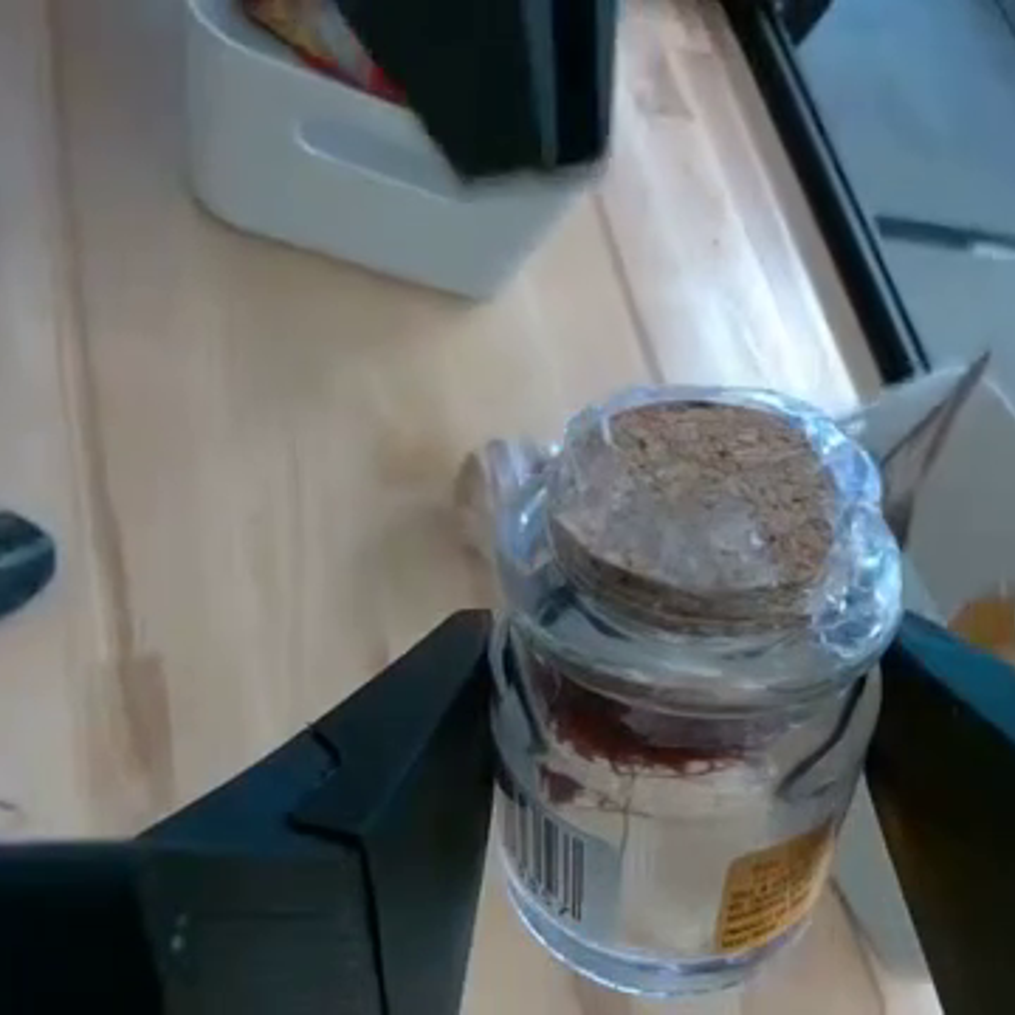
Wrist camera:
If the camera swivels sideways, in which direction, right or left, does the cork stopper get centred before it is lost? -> right
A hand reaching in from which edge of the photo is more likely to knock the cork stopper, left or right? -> right
